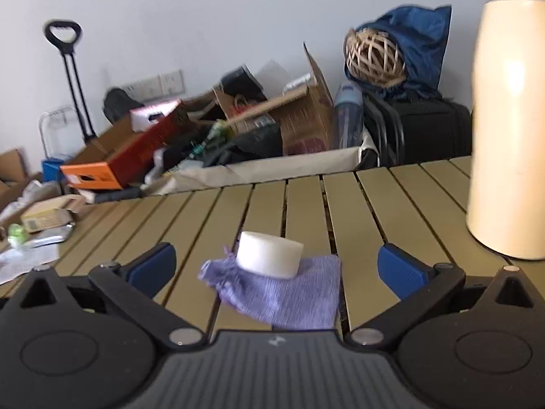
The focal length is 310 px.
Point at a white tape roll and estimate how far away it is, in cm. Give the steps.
Location: (264, 254)
Endpoints: (237, 249), (299, 262)
Size in pixels = √((299 - 237)² + (262 - 249)²) = 63 px
True size ≈ 5.9 cm
Depth = focal length × true size / size in pixels = 310 × 5.9 / 63 = 29.0 cm
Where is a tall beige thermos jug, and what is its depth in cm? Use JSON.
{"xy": [532, 82], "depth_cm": 18.7}
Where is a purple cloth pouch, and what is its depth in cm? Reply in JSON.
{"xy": [303, 301], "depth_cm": 25.9}
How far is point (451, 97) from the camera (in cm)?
100.0
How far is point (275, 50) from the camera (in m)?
1.002
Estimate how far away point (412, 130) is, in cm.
68.0
